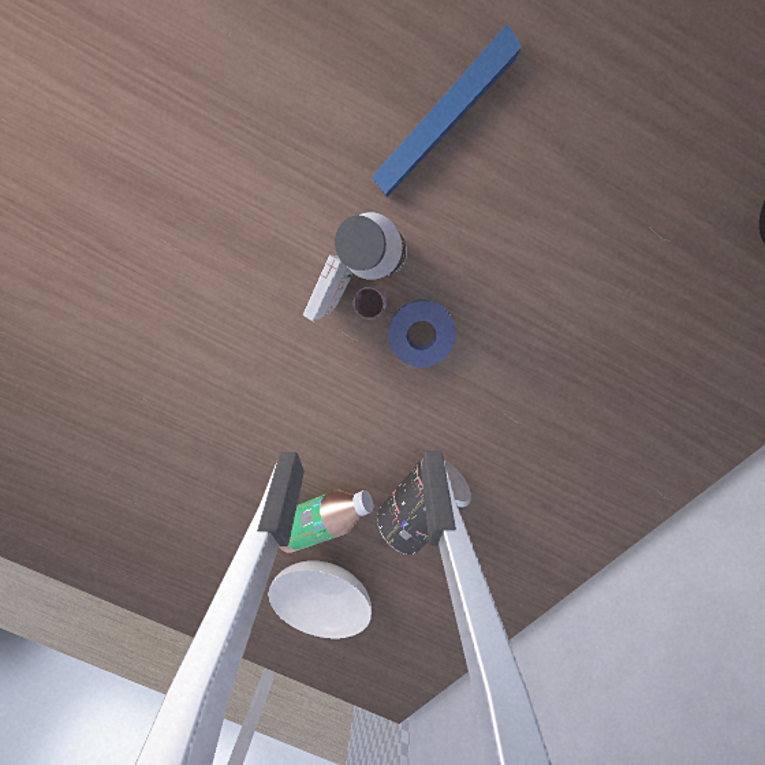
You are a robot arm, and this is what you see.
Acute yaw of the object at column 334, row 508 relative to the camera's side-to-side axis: 31 degrees
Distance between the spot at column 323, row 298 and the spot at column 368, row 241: 3.7 inches
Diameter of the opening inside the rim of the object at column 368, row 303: 1.1 inches
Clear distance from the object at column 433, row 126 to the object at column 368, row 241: 1.0 inches
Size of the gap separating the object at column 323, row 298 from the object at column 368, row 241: 0.3 inches
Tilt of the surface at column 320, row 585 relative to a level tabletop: 1 degree
